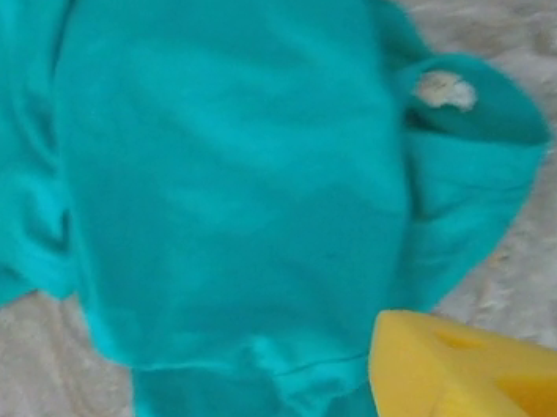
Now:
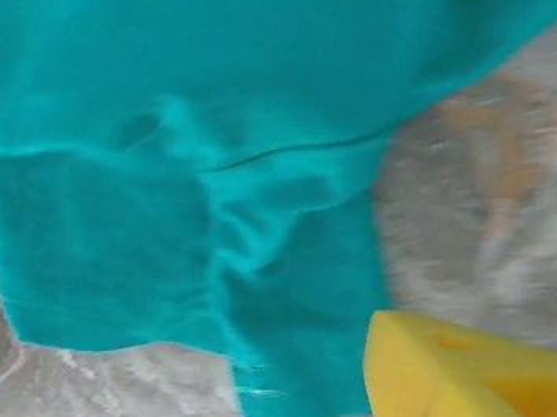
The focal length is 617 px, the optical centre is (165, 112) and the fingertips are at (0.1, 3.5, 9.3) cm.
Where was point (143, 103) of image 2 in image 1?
[240, 337]
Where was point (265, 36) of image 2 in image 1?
[303, 300]
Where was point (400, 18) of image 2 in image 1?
[369, 290]
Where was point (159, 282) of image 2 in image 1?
out of view
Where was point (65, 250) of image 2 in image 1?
out of view
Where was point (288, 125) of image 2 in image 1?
[320, 349]
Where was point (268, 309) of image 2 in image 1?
out of view
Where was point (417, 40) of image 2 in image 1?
[378, 302]
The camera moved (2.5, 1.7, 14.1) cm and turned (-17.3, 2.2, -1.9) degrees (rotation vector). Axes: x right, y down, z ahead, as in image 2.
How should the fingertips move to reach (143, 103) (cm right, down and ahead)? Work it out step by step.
Match in image 1: (240, 337)
Lens distortion: small
Corrected for the turn = (240, 337) rotated by (17.3, -2.2, 1.9) degrees = (208, 143)
Parallax in x = 208 - 143 = 65 px
Pixels from centre = 208 - 165 = 43 px
Depth = (focal length * move right - pixels from centre * move ahead) / parallax = (617 * 2.5 - 43 * 14.1) / 65 = (1542.5 - 606.3) / 65 = 936.2 / 65 = 14.4 cm
Right of the camera = (x - centre x) * depth / focal length = (143 - 165) * 14.4 / 617 = -0.5 cm
Down from the camera = (y - centre y) * depth / focal length = (103 - 112) * 14.4 / 617 = -0.2 cm
Offset = (right, down, depth) - fingertips = (-0.5, -0.2, 14.4) - (0.1, 3.5, 9.3) = (-0.6, -3.7, 5.1) cm
Between the fingers? no
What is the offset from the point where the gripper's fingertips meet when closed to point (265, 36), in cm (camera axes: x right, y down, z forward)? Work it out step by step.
Match in image 1: (303, 300)
Lens distortion: small
Corrected for the turn = (303, 300) rotated by (17.3, -2.2, 1.9) degrees = (270, 111)
Parallax in y = 111 - 36 = 75 px
Pixels from centre = 111 - 112 = -1 px
Depth = (focal length * move down - pixels from centre * move ahead) / parallax = (617 * 1.7 - (-1) * 14.1) / 75 = (1048.9 - (-14.1)) / 75 = 1063 / 75 = 14.2 cm
Right of the camera = (x - centre x) * depth / focal length = (265 - 165) * 14.2 / 617 = 2.3 cm
Down from the camera = (y - centre y) * depth / focal length = (36 - 112) * 14.2 / 617 = -1.7 cm
Offset = (right, down, depth) - fingertips = (2.3, -1.7, 14.2) - (0.1, 3.5, 9.3) = (2.2, -5.2, 4.9) cm
Between the fingers? no
